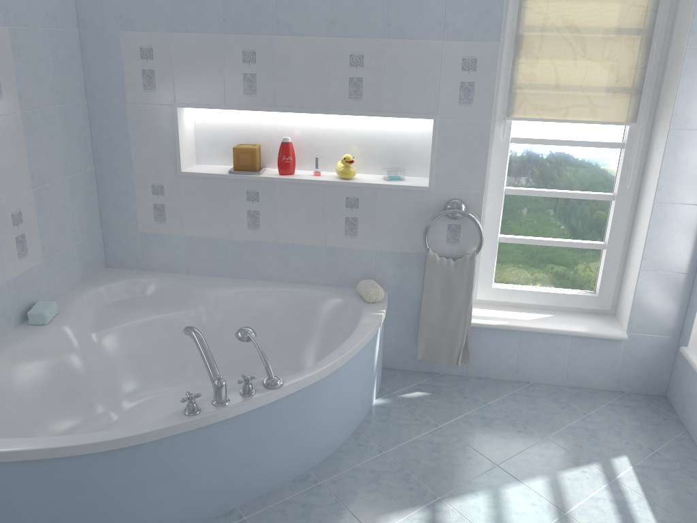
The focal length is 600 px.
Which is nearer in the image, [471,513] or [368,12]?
[471,513]

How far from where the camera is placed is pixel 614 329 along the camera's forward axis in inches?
119

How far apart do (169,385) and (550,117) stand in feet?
7.37

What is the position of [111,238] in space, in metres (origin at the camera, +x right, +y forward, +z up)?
(-1.27, 3.24, 0.12)

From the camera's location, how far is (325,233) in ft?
10.0

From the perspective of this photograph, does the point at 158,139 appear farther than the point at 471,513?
Yes

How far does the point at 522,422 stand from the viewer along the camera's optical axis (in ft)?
9.27

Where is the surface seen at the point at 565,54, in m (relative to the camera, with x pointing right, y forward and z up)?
(0.99, 2.77, 0.95)

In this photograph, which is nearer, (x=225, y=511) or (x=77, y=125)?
(x=225, y=511)

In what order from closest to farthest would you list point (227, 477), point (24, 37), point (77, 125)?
point (227, 477) < point (24, 37) < point (77, 125)

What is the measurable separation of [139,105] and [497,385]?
2.29m

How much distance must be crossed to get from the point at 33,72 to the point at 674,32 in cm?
280

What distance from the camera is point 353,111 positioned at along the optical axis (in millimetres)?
2822

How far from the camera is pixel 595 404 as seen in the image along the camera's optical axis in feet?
9.81

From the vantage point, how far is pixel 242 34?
279 cm

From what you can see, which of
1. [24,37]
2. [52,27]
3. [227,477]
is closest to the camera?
[227,477]

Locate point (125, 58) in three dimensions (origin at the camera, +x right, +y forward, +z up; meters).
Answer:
(-1.07, 2.90, 0.98)

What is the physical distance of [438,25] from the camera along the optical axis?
8.68ft

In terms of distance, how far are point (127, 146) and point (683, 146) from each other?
262 cm

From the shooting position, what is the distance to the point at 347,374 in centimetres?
255

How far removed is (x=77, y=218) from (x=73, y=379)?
2.74 feet

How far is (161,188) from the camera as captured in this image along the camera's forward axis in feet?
10.2

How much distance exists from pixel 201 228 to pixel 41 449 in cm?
150
